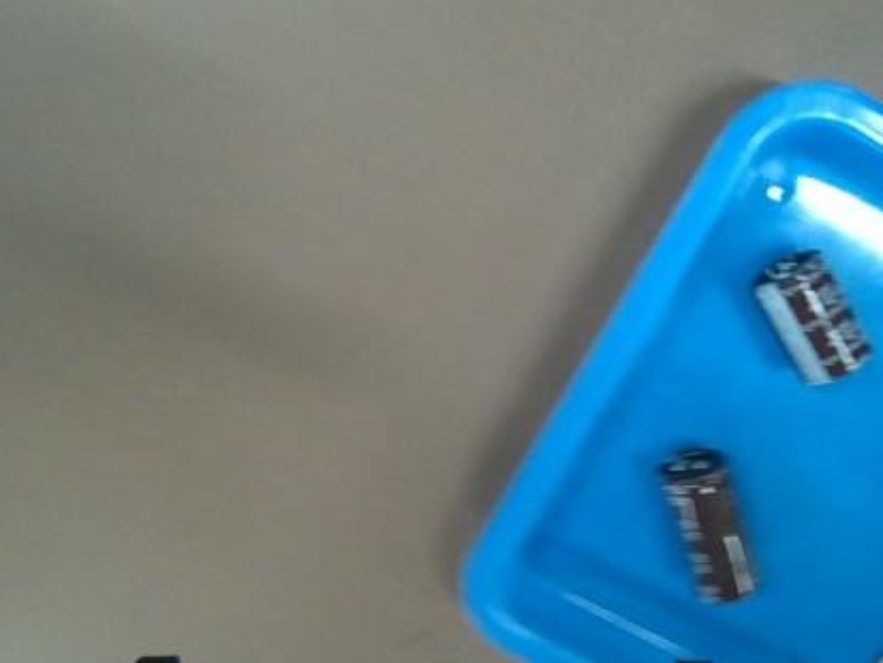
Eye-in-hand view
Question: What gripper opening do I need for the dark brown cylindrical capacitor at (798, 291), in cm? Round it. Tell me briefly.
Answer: My estimate is 3 cm.

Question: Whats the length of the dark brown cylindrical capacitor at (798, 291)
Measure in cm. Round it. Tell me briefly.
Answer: close to 5 cm

